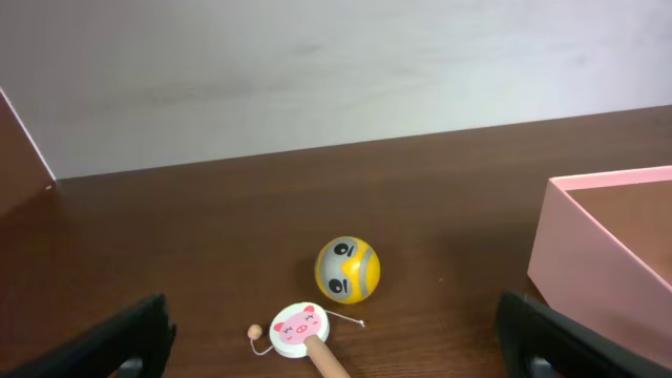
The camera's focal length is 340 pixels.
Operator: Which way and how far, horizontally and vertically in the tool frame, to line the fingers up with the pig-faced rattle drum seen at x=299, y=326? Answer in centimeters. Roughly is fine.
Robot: 3 cm to the left, then 15 cm down
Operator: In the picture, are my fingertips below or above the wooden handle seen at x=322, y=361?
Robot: above
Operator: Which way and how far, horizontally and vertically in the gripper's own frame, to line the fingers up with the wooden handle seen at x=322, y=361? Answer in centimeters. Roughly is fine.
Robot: 1 cm to the left, then 15 cm down
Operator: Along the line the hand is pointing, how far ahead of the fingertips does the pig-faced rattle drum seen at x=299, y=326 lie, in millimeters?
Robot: around 134 mm
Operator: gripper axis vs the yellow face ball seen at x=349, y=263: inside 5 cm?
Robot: no
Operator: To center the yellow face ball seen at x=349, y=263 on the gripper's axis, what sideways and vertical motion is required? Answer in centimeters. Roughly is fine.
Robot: 1 cm to the right, then 11 cm down
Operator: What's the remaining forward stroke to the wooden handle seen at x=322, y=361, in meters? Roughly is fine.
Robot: around 0.10 m
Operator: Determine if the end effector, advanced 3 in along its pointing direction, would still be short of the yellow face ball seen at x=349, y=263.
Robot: yes
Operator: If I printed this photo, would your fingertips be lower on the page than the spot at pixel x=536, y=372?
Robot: no
